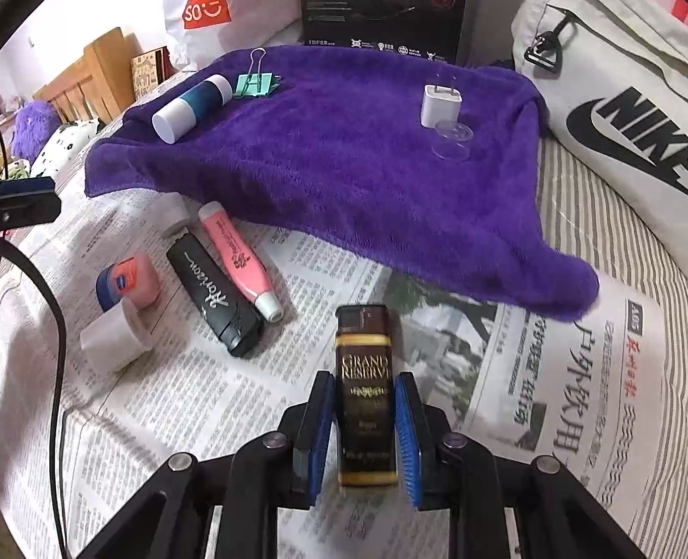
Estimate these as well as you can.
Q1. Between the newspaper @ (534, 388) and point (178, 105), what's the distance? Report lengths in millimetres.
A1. Approximately 324 millimetres.

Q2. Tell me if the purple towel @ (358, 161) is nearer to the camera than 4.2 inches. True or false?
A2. False.

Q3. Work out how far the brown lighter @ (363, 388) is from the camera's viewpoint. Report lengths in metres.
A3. Approximately 0.11 metres.

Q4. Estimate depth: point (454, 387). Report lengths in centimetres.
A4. Approximately 12 centimetres.

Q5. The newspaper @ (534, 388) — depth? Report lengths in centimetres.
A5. Approximately 11 centimetres.

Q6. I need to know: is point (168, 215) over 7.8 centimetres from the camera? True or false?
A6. True.

